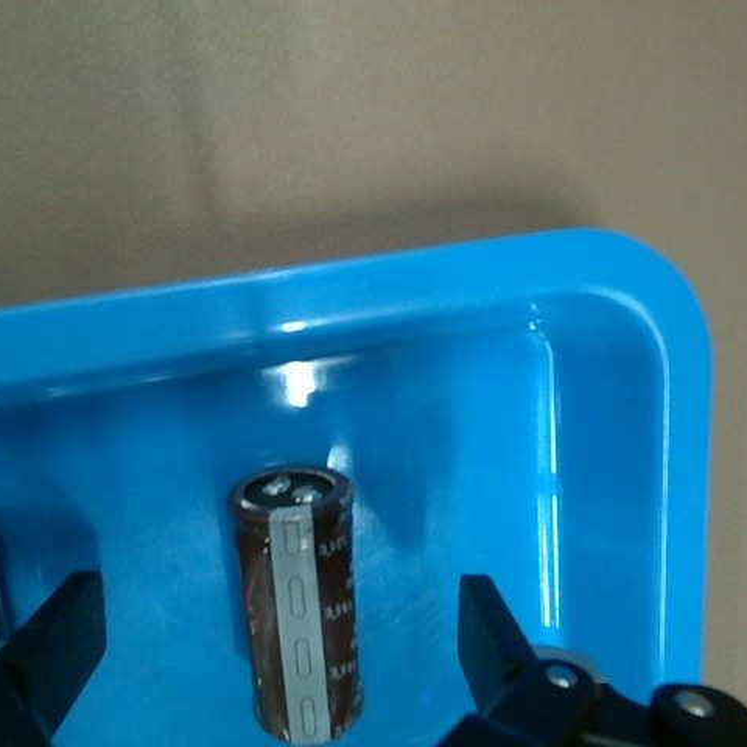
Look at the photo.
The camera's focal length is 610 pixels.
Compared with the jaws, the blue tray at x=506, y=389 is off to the right.
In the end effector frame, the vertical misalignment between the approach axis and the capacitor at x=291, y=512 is 0.036 m up.
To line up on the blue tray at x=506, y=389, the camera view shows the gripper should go up.
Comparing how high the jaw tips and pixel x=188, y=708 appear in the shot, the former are higher.
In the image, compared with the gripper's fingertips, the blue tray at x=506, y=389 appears higher.
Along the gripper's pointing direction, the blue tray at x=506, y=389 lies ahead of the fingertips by 0.005 m.
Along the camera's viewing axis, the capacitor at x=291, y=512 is 0.130 m out.
